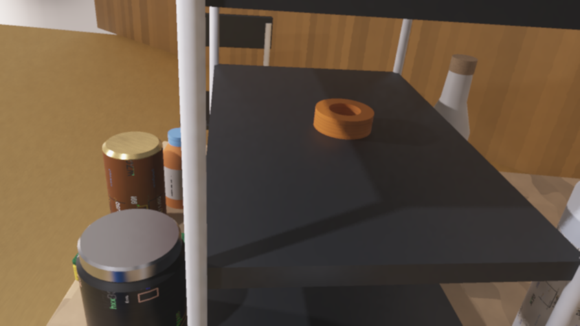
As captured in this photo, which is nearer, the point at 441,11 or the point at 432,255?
the point at 441,11

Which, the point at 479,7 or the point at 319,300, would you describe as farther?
the point at 319,300

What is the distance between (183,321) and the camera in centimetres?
41.4

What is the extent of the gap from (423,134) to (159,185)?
0.303 meters

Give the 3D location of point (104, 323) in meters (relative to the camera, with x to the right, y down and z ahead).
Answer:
(-0.150, 0.129, 0.369)

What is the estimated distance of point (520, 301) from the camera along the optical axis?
1.715 feet

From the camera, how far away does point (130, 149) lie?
508 millimetres

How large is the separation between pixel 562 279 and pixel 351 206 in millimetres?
150

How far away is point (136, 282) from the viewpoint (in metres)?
0.355

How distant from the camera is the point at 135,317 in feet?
1.200

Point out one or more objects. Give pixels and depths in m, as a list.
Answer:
- can (134,172): 0.507 m
- jar (133,270): 0.347 m

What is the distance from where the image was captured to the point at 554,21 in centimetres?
21.9

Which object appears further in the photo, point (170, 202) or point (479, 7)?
point (170, 202)

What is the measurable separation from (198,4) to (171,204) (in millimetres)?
465

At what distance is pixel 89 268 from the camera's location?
0.351 metres

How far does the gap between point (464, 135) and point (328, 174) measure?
0.277m

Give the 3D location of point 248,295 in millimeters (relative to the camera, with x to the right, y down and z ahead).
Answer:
(-43, 137, 474)

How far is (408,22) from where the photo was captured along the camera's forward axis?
61.0cm
